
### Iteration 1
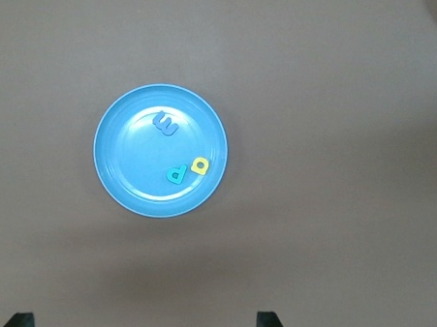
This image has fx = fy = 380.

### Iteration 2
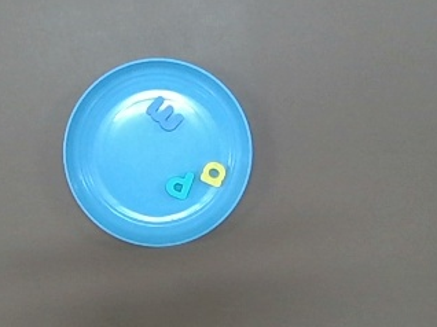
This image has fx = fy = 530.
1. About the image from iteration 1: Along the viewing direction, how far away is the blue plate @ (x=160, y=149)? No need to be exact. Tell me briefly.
The camera is 57 centimeters from the blue plate @ (x=160, y=149).
